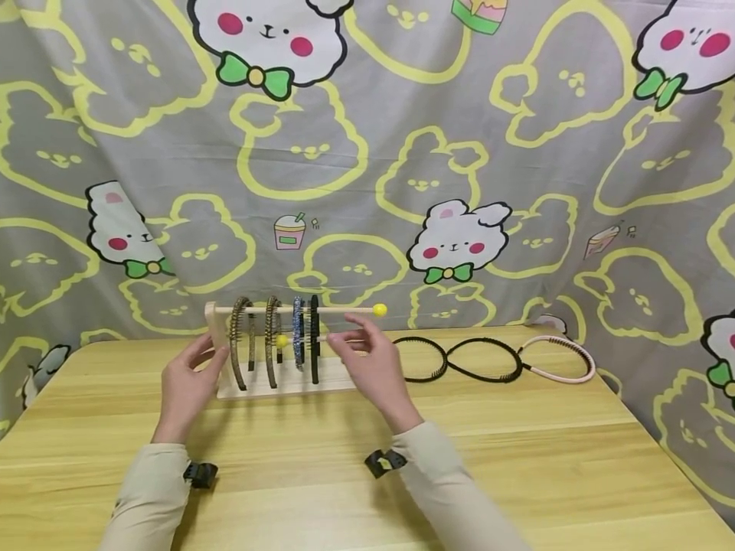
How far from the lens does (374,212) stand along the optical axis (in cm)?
63.4

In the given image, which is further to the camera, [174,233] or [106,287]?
[106,287]

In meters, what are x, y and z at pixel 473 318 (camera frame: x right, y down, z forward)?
(0.231, 0.105, 0.771)

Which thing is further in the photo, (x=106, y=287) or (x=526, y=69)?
(x=106, y=287)

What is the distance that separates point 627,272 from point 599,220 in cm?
11.7

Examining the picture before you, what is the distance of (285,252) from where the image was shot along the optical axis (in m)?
0.658

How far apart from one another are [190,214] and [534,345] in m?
0.703

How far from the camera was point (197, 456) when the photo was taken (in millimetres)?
516

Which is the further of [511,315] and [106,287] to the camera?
[511,315]

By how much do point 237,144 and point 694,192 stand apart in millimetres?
670

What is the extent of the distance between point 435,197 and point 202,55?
1.361 feet

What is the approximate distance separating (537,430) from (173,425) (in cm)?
53.3

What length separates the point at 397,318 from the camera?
0.765 m

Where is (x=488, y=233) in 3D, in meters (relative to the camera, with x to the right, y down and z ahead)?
(0.232, -0.089, 0.683)

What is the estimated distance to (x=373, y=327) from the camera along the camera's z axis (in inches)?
18.39

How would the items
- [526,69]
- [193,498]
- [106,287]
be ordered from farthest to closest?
[106,287], [526,69], [193,498]

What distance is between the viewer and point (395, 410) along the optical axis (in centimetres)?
40.7

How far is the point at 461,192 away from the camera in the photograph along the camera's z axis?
0.641 meters

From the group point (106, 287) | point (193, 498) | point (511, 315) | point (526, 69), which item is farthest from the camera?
point (511, 315)

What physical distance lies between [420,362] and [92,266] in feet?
2.006

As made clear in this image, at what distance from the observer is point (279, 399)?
607 millimetres

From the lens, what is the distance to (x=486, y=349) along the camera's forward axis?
28.25 inches

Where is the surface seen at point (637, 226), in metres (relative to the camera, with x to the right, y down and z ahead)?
(0.439, -0.089, 0.576)
